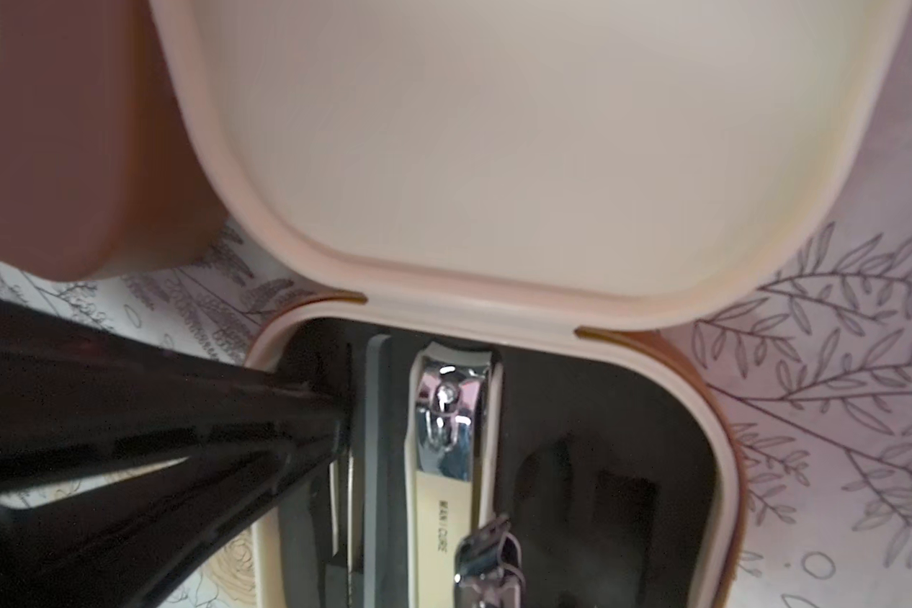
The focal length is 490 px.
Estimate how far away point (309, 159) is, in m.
0.084
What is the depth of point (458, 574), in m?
0.092
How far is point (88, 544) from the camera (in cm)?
9.1
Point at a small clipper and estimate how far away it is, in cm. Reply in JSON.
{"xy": [453, 404], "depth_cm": 9.9}
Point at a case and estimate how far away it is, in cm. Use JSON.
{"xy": [534, 142], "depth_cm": 7.6}
